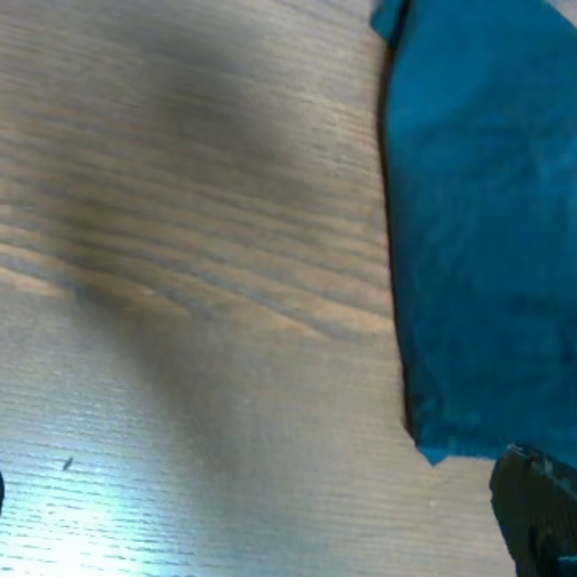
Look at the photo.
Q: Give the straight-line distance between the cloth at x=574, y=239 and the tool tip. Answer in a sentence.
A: Distance from the claw tips to the cloth at x=574, y=239 is estimated at 30.6cm.
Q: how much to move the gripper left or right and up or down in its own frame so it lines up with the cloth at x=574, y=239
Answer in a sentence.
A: To line the gripper up with the cloth at x=574, y=239 in its own frame, it should move 20.0cm to the right and 4.0cm down.
